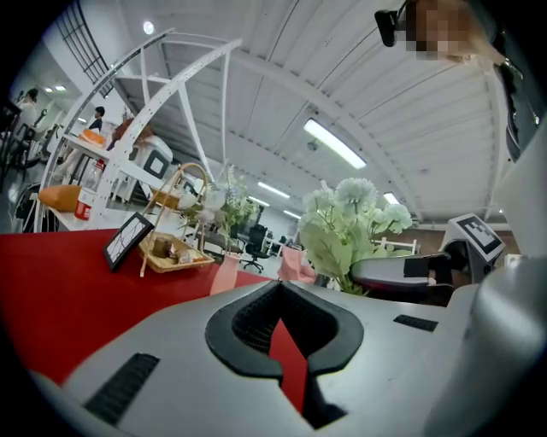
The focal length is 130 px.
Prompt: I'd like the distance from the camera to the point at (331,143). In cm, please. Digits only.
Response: 170.7

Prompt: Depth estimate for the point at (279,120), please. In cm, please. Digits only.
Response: 204.5

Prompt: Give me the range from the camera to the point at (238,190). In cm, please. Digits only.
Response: 26.9

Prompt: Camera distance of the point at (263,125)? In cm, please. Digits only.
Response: 228.3

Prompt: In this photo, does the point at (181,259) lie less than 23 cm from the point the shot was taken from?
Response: no

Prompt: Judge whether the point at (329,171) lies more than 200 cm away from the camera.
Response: yes

